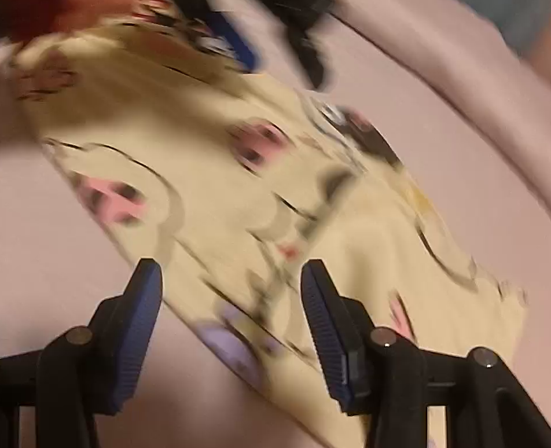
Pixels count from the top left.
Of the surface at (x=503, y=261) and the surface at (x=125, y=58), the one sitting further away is the surface at (x=503, y=261).
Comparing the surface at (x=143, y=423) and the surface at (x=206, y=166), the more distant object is the surface at (x=206, y=166).
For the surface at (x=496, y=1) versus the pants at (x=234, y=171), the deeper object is the surface at (x=496, y=1).
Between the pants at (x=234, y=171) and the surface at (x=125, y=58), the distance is 13 centimeters.
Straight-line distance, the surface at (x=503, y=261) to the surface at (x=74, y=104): 39 centimeters.
